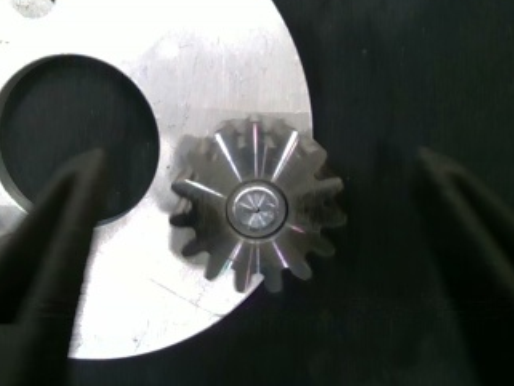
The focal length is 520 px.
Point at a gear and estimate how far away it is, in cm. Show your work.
Pixel: (258, 188)
Endpoints: (258, 117), (258, 277)
Apparent size = 277 - 117 = 160 px
Real size ≈ 4.0 cm
Depth = focal length * real size / apparent size = 520 * 4.0 / 160 = 13.0 cm
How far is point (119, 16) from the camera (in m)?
0.143
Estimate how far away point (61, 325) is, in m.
0.085
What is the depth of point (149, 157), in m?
0.157
